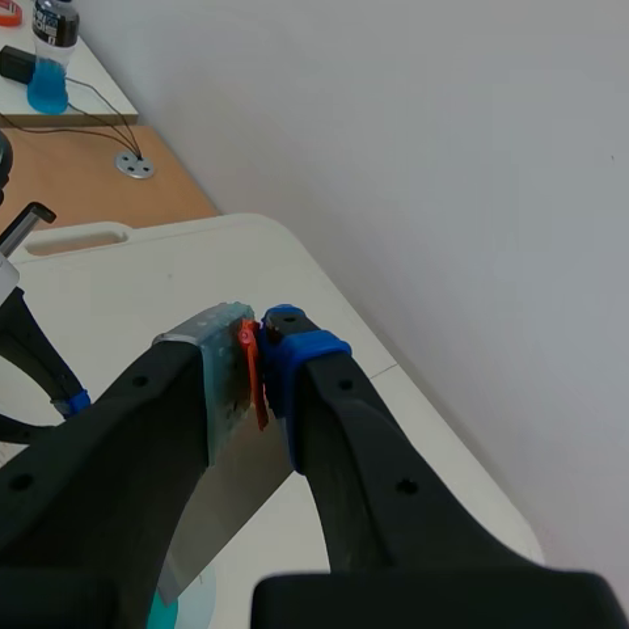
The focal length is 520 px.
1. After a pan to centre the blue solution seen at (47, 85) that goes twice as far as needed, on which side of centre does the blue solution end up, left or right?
right
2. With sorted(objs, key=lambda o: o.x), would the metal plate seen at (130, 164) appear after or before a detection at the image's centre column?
before
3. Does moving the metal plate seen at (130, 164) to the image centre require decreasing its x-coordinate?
no
